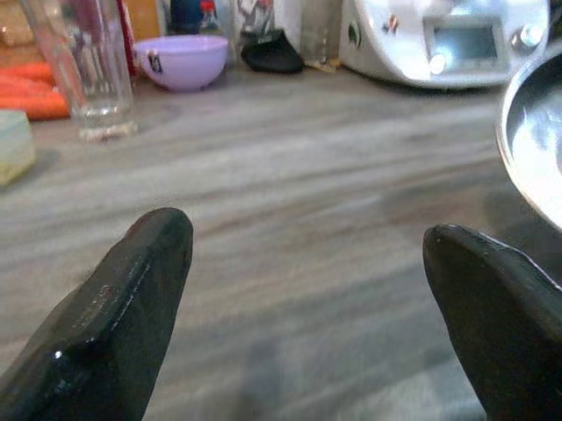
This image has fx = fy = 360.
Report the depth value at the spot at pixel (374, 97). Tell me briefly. Measured from the camera, the spot at pixel (374, 97) is 45.0 cm away.
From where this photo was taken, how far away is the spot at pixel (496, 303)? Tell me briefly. The camera sees the spot at pixel (496, 303) at a depth of 7.0 cm.
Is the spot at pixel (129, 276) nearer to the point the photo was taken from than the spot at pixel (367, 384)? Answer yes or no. Yes
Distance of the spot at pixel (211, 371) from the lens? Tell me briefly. Seen from the camera, the spot at pixel (211, 371) lies at a depth of 14.4 cm.
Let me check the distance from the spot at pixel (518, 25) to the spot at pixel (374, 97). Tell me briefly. Straight-line distance, the spot at pixel (518, 25) to the spot at pixel (374, 97): 22.8 cm.
